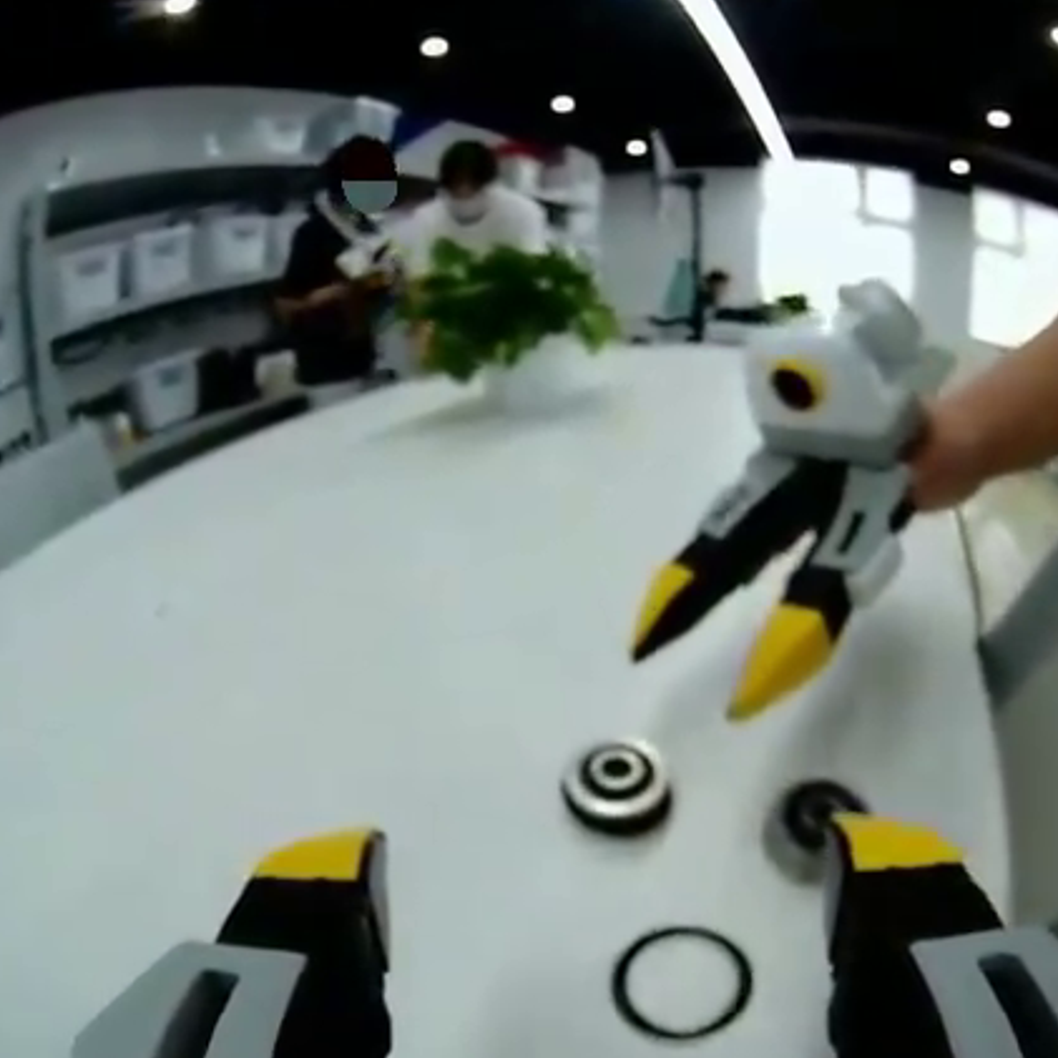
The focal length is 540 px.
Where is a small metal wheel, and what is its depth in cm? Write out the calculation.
Pixel: (616, 790)
Edges: (561, 789), (669, 789)
Size in pixels = 669 - 561 = 108 px
Physical size: about 4.2 cm
Depth = focal length * physical size / size in pixels = 540 * 4.2 / 108 = 21.0 cm
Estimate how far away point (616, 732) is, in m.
0.25
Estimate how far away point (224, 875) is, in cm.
16.5
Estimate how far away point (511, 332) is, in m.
0.72
